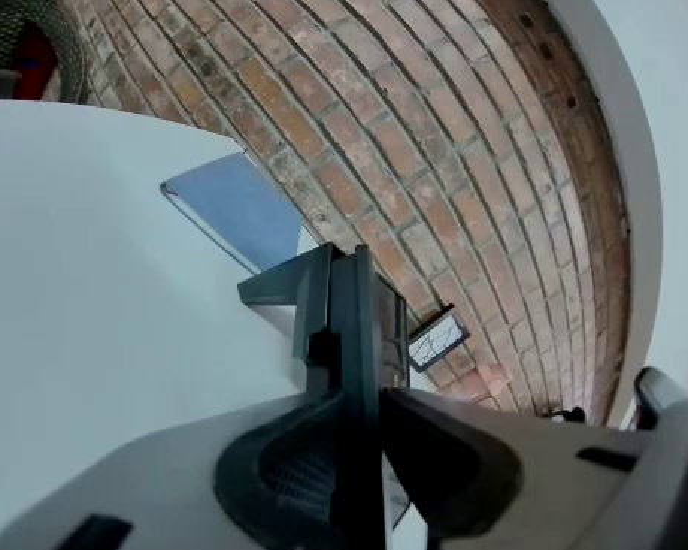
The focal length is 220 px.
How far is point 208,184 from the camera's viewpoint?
20.5 centimetres

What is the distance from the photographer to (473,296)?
17.47 inches

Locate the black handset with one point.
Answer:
(345, 304)

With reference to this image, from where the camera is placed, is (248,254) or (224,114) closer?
(248,254)

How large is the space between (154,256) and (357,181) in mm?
327

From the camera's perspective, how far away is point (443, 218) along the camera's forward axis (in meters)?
0.389

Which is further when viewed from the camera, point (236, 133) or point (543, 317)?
point (543, 317)

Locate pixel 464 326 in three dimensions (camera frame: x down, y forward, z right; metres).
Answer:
(0.118, 0.460, 0.273)

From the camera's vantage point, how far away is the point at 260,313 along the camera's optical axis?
0.608ft

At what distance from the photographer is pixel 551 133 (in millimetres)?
302

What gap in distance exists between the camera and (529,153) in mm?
325

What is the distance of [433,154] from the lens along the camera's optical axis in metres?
0.348

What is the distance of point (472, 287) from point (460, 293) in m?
0.029

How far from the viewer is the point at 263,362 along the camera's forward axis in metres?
0.155

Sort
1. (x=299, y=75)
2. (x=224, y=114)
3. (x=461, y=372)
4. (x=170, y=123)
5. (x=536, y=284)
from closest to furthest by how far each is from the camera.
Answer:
(x=170, y=123) → (x=299, y=75) → (x=224, y=114) → (x=536, y=284) → (x=461, y=372)

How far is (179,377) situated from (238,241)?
0.440 feet

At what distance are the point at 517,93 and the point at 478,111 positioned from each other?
0.102 meters

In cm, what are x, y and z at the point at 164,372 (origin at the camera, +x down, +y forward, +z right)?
(4.9, 9.2, -9.0)
